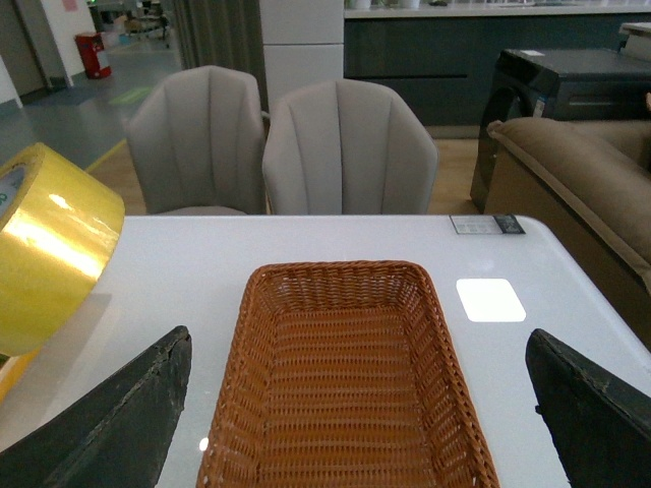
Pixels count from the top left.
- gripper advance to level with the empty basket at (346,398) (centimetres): 24
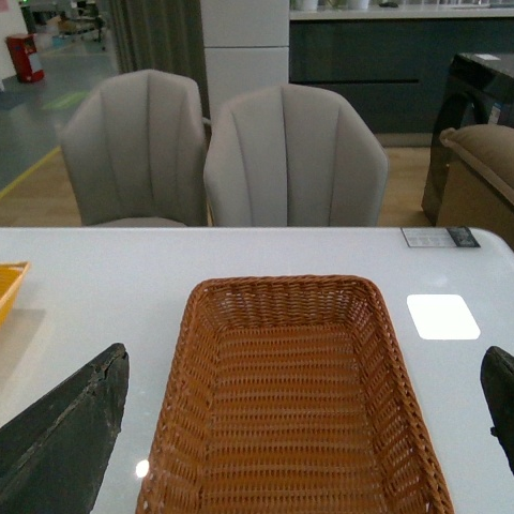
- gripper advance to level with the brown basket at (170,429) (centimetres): 18
